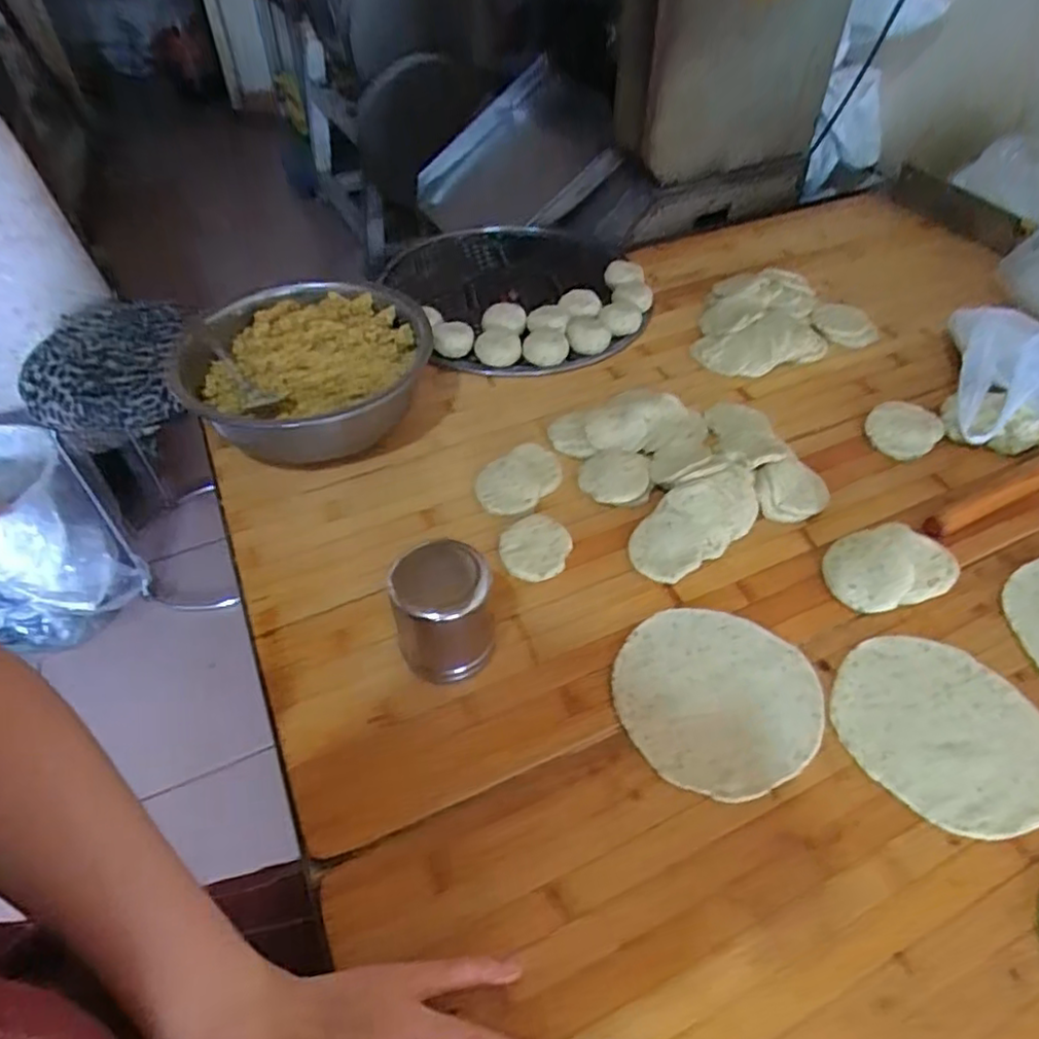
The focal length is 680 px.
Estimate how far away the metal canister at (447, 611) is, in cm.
46.2
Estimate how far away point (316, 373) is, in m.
0.594
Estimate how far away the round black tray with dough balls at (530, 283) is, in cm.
81.8
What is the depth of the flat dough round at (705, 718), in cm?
46.0
